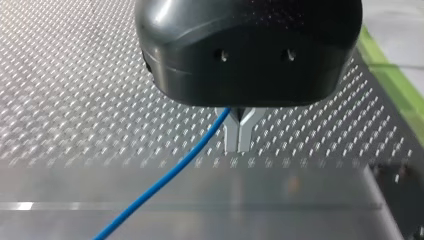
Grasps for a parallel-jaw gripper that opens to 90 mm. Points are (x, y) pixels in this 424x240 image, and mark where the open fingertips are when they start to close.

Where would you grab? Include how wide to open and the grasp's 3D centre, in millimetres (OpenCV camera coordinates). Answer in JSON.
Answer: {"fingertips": [[165, 166], [187, 180]], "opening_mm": 31, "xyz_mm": [-42, 47, 325]}

